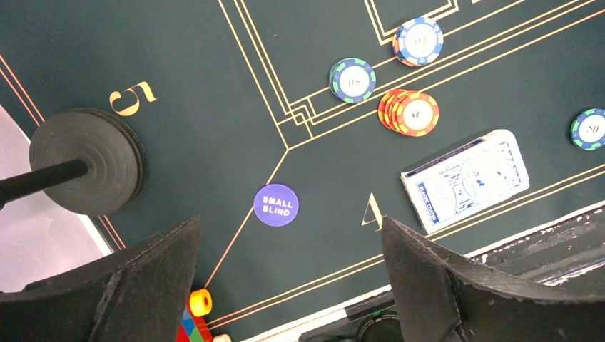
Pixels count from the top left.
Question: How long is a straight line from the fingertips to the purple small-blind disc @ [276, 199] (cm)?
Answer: 17.7

